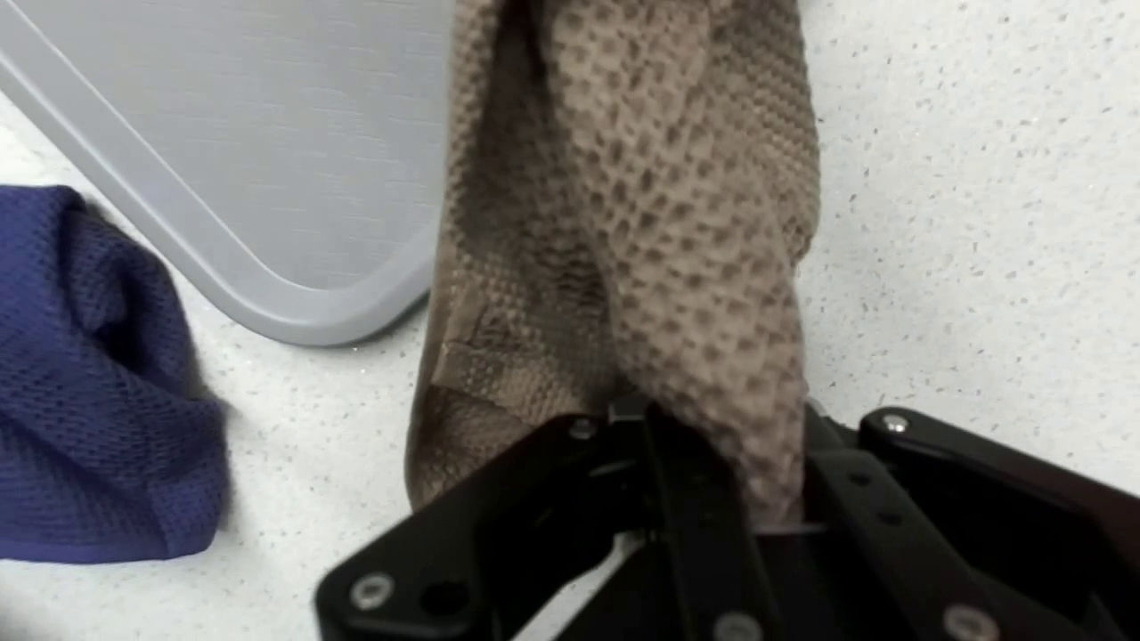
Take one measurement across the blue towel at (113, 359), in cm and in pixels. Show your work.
Physical size ≈ 13.3 cm
Edge pixels: (113, 228), (113, 561)
Size in pixels = 561 − 228 = 333 px
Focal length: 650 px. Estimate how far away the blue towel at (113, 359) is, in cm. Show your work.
Depth = focal length × physical size ÷ size in pixels = 650 × 13.3 ÷ 333 = 26.0 cm
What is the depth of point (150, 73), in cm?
25.7
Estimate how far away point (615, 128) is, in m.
0.108
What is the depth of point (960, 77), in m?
0.238
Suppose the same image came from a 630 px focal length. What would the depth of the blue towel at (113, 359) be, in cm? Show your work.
Depth = focal length × physical size ÷ size in pixels = 630 × 13.3 ÷ 333 = 25.2 cm
